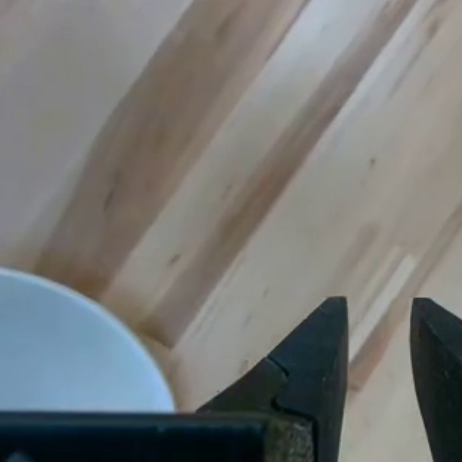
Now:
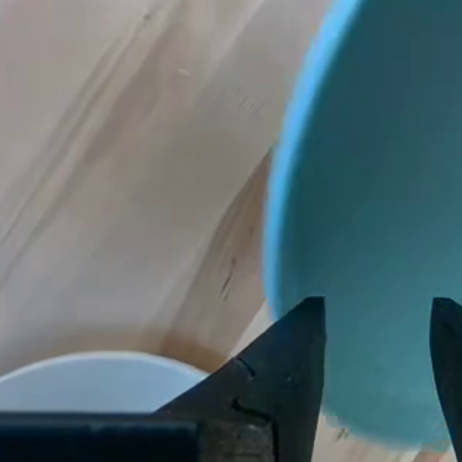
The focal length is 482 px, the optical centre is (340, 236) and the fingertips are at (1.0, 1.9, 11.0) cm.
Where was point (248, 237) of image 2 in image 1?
[133, 150]
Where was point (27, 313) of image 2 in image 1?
out of view
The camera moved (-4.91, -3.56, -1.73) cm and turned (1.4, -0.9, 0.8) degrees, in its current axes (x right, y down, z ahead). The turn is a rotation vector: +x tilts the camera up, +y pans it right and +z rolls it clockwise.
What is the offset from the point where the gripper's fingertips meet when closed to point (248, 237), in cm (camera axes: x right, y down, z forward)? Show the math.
In image 1: (133, 150)
Lens distortion: small
Corrected for the turn = (133, 150) rotated by (-1.4, 0.9, -0.8) degrees = (142, 165)
Disparity in x = 142 - 248 = -106 px
Pixels from centre = 142 - 340 = -198 px
Depth = (focal length × move right - pixels from centre × move ahead) / disparity = (482 × (-4.91) - (-198) × (-1.73)) / (-106) = (-2366.62 - 342.54) / (-106) = -2709.16 / (-106) = 25.6 cm
Right of the camera = (x - centre x) × depth / focal length = (248 - 340) × 25.6 / 482 = -4.9 cm
Down from the camera = (y - centre y) × depth / focal length = (237 - 236) × 25.6 / 482 = 0.1 cm
Offset = (right, down, depth) - fingertips = (-4.9, 0.1, 25.6) - (1.0, 1.9, 11.0) = (-5.9, -1.8, 14.6) cm
Would the fingertips close on that exact spot? no
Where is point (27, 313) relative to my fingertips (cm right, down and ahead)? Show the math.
In image 1: out of view, so can't triangulate
Estimated depth ≈ 23.0 cm
Right of the camera ≈ -15.2 cm
Down from the camera ≈ 3.7 cm
Offset = (right, down, depth) - fingertips = (-15.2, 3.7, 23.0) - (1.0, 1.9, 11.0) = (-16.2, 1.8, 12.0) cm
Would the fingertips close on that exact spot? no
